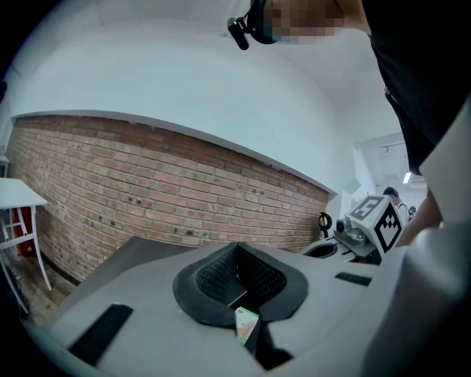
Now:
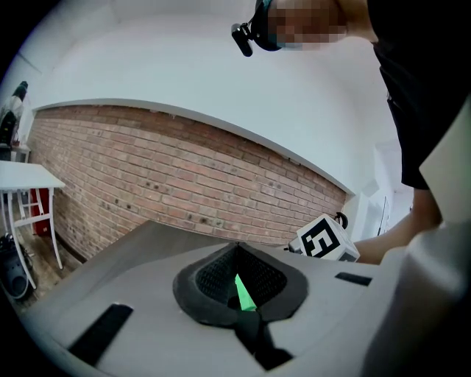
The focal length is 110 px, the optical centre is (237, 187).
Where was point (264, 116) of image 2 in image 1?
[244, 126]
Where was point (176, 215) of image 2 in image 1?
[162, 229]
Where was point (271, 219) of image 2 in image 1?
[257, 225]
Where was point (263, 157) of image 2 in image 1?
[244, 166]
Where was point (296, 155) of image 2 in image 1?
[277, 162]
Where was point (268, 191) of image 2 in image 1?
[252, 198]
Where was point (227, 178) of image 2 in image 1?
[209, 189]
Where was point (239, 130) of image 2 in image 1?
[220, 141]
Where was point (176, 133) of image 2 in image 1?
[157, 145]
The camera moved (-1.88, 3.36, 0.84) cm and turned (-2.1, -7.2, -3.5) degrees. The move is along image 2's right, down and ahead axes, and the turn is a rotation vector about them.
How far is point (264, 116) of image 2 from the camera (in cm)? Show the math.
Match in image 1: (244, 126)
Lens distortion: too large to triangulate
Estimated depth ≈ 57.9 cm
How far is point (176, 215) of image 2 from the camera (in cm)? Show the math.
Match in image 1: (162, 229)
Lens distortion: too large to triangulate
Estimated depth ≈ 61.3 cm
